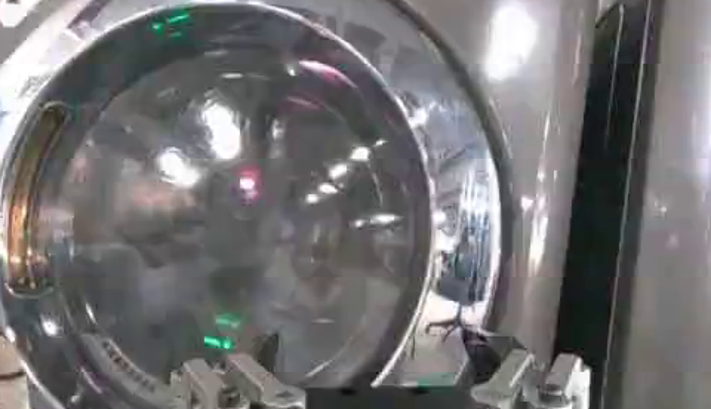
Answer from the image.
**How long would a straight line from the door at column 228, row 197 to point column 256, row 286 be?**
10.0 centimeters

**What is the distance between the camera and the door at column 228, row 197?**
52.8 centimeters

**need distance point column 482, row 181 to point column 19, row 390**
50.5 centimeters

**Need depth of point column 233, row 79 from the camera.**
54.0 centimeters

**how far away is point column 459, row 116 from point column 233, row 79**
24.6 centimeters

